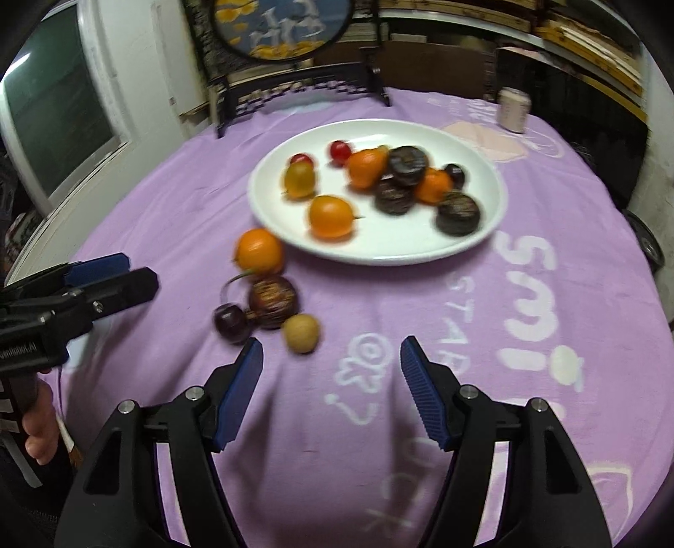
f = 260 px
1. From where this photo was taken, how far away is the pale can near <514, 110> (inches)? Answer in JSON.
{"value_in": 13.1}
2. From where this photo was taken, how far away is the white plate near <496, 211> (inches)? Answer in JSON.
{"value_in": 7.2}
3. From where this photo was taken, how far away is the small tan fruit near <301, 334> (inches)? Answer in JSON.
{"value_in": 6.0}
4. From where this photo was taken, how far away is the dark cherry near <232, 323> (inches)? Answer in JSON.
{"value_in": 6.2}
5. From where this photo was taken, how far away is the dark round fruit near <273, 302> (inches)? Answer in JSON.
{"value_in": 6.6}
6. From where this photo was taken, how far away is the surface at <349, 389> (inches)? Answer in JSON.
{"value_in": 5.8}
